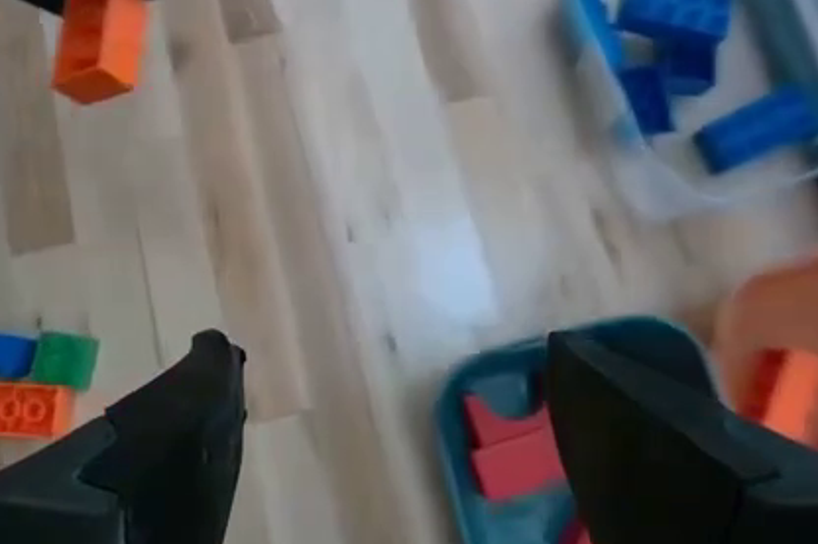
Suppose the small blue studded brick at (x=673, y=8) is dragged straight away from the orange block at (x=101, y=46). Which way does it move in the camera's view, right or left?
Right.
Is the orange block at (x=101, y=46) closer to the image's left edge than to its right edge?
Yes.
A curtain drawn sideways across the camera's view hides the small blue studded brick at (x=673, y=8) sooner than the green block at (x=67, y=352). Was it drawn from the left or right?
Right.
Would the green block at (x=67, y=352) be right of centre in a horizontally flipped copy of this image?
Yes.
